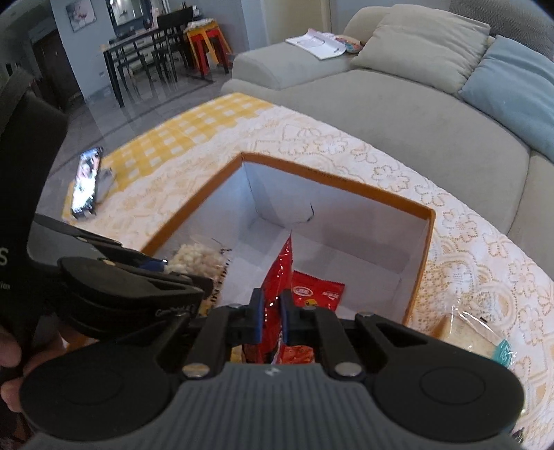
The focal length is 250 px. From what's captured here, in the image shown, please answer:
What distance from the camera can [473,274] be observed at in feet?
0.863

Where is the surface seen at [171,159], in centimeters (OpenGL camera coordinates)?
(-21.5, 16.0, -50.8)

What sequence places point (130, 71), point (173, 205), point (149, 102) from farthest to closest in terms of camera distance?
point (130, 71), point (149, 102), point (173, 205)

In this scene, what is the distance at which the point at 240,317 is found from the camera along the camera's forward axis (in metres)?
0.099

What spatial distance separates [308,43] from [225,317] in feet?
3.549

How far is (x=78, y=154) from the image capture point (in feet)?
5.737

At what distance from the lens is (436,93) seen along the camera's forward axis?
578 mm

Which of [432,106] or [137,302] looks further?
[432,106]

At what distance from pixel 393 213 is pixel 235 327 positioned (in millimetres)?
189

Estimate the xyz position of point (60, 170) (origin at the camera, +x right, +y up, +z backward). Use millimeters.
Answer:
(-1837, 552, -1644)

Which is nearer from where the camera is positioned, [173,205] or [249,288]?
[249,288]

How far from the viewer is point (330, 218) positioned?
279mm

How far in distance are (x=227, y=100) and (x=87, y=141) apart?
83.30 inches

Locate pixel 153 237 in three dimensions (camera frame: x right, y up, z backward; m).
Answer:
(-0.106, -0.002, -0.215)

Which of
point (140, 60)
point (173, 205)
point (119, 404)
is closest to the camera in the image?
point (119, 404)

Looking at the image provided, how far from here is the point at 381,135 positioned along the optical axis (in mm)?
483

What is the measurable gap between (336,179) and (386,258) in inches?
4.33

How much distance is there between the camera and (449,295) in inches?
9.99

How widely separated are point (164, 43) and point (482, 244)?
10.797 ft

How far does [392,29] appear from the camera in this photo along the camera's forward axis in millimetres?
649

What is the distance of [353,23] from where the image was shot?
0.906 m

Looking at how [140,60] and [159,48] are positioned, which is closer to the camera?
[159,48]

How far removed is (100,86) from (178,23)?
2.188 m
